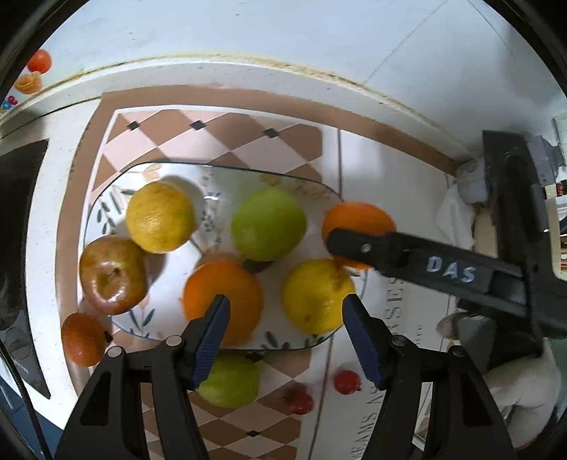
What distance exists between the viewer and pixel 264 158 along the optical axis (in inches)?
8.48

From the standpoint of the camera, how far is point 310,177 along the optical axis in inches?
8.92

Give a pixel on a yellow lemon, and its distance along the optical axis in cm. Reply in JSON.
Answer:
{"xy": [316, 295], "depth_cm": 14.6}

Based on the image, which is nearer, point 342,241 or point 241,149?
point 342,241

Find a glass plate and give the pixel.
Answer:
(106, 197)

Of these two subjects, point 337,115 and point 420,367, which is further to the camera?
point 337,115

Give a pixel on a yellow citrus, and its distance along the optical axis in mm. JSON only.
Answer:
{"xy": [159, 217], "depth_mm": 133}

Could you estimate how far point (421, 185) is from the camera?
0.892 ft

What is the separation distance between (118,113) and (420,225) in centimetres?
43.0

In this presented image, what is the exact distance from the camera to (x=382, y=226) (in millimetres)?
140

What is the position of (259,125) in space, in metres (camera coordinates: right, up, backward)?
(-0.028, 0.128, -0.217)

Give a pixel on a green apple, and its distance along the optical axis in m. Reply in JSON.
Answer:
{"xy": [230, 380], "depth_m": 0.147}

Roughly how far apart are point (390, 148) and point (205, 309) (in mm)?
297

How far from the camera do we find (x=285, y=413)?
199mm

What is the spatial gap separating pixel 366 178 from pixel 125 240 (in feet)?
0.845

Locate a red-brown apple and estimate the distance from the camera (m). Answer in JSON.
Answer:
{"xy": [112, 274], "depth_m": 0.116}

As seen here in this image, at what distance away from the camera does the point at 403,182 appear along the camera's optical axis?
262 mm

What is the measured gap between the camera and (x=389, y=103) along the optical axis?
21.9cm

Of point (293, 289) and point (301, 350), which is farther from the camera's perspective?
point (301, 350)

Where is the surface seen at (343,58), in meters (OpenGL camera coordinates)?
(0.063, 0.197, -0.166)

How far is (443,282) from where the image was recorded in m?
0.072

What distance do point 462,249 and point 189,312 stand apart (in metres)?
0.167
